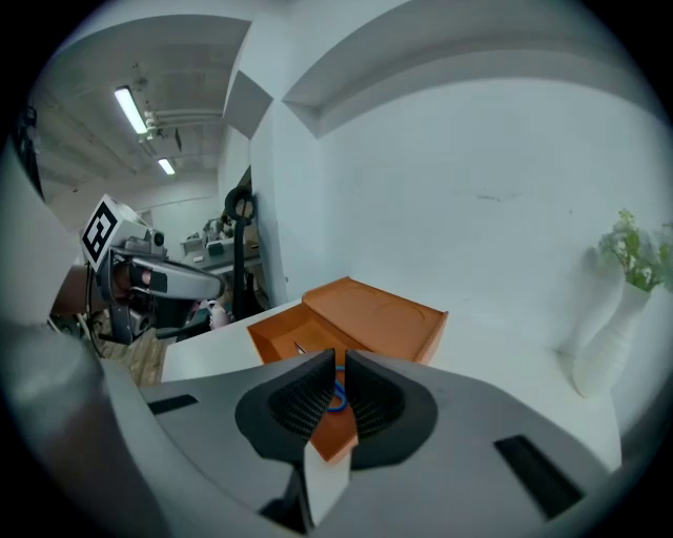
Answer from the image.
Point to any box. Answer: (368, 315)
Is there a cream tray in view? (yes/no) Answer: No.
